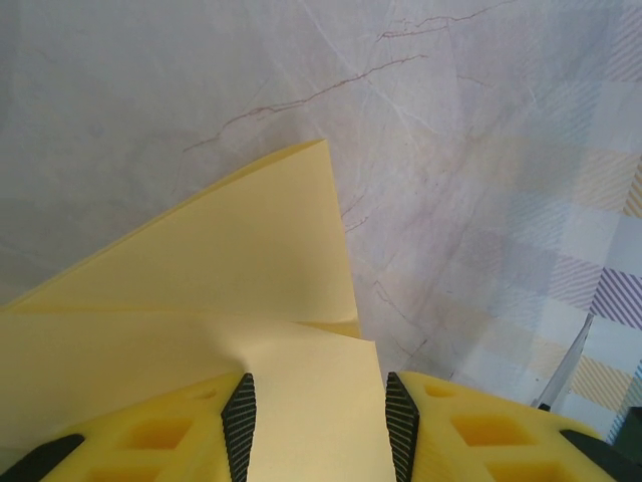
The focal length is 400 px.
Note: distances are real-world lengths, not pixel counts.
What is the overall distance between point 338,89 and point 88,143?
52 millimetres

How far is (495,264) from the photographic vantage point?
19.9cm

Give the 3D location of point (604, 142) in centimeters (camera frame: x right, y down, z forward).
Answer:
(22.3, -7.7, 30.1)

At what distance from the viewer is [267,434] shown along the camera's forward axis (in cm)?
10.5

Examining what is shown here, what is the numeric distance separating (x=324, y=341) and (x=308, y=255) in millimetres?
29

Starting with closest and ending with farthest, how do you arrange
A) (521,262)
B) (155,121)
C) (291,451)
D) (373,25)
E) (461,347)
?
1. (155,121)
2. (373,25)
3. (291,451)
4. (461,347)
5. (521,262)

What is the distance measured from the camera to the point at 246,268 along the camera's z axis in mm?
83

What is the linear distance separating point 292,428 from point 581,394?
0.793 meters

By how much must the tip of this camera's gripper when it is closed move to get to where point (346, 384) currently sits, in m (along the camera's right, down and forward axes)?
(0.009, 0.010, 0.033)

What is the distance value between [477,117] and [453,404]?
0.103 m

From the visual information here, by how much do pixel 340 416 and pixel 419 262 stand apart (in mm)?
59

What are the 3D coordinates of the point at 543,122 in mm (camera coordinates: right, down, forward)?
(109, -58, 187)

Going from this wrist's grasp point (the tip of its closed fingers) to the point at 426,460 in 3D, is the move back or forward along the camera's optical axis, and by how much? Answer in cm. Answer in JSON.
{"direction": "back", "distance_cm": 3.0}

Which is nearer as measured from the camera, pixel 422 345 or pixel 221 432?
pixel 221 432

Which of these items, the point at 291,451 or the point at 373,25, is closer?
the point at 373,25

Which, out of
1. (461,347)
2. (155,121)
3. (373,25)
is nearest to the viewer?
(155,121)

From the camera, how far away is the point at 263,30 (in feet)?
0.226

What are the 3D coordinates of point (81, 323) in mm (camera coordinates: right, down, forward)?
(-37, 13, 62)

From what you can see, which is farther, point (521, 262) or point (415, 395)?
point (521, 262)

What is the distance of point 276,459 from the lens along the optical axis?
0.364 ft

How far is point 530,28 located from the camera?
14.6 cm

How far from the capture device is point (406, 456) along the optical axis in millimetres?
75

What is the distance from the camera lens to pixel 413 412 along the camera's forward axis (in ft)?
0.227

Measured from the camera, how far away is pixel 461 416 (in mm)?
68

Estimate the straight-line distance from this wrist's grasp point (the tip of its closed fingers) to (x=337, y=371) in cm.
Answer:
2.8

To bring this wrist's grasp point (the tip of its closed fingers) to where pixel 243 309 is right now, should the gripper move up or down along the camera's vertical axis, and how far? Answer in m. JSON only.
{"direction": "up", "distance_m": 0.021}
